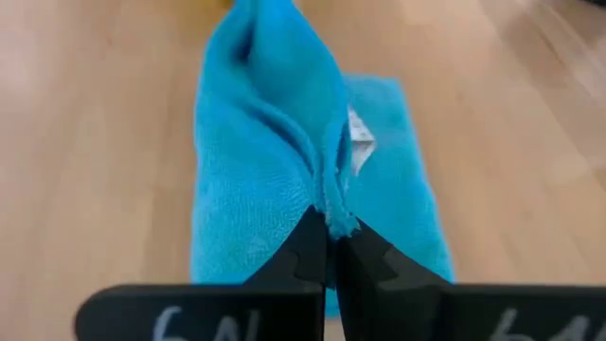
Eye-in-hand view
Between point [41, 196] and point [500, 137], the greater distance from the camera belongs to point [500, 137].
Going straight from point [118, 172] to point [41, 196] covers 1.4 inches.
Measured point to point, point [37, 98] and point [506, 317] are 9.3 inches apart.
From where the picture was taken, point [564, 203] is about 7.5 inches away.
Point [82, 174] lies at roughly 6.2 inches from the camera.
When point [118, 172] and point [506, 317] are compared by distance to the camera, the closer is point [506, 317].
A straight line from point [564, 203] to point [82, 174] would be 11.1 inches long.
